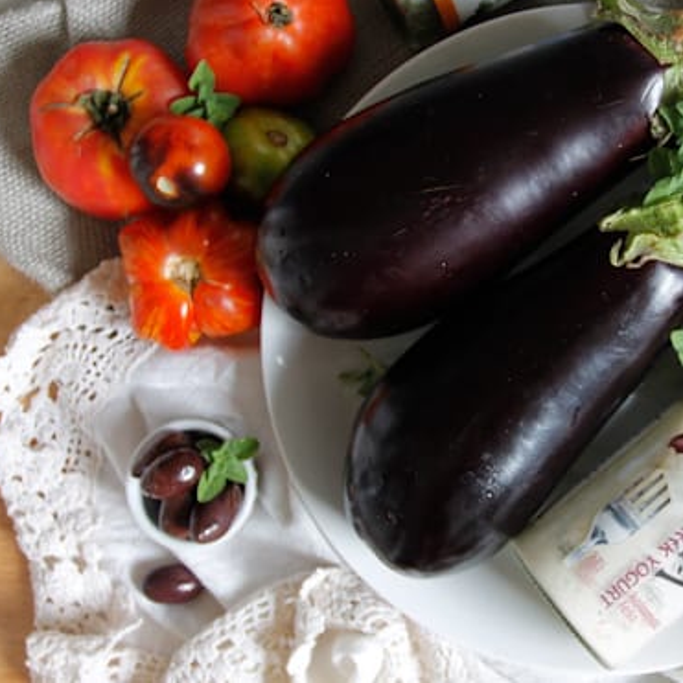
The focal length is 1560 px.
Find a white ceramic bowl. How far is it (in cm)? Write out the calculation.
Location: (150, 505)
Endpoints: (150, 536), (227, 428)
Size in the image = √((227 - 150)² + (536 - 428)²) = 133 px
True size ≈ 5.2 cm
Depth = focal length · true size / size in the image = 1560 · 5.2 / 133 = 61.0 cm
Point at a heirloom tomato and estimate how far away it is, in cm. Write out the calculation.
Location: (100, 122)
Endpoints: (70, 205), (127, 39)
Size in the image = √((127 - 70)² + (205 - 39)²) = 176 px
True size ≈ 6.9 cm
Depth = focal length · true size / size in the image = 1560 · 6.9 / 176 = 61.2 cm
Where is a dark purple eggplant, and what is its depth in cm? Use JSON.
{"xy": [485, 164], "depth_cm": 56.1}
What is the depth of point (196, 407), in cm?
63.9
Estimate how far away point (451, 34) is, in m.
0.635
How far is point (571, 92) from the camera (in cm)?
56.5
